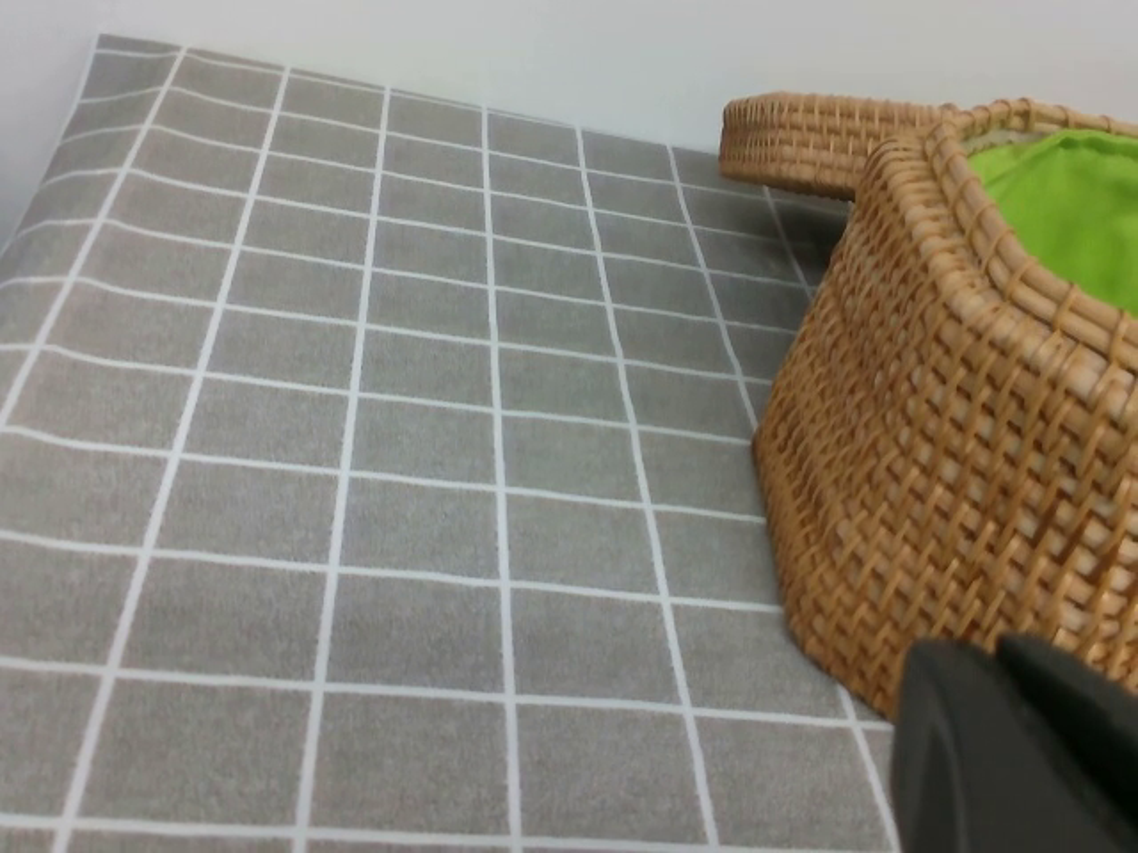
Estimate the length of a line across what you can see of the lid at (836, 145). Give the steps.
Real size ≈ 4.7 cm
Edges: (832, 197), (841, 96)
Apparent size = √((841 - 832)² + (197 - 96)²) = 101 px
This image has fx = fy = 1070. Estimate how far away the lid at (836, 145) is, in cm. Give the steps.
Distance = focal length · real size / apparent size = 1070 · 4.7 / 101 = 49.8 cm
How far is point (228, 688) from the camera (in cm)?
31.5
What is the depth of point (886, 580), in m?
0.351
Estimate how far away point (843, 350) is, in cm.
38.2
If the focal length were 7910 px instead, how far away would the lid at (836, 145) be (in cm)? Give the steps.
Distance = focal length · real size / apparent size = 7910 · 4.7 / 101 = 368.1 cm
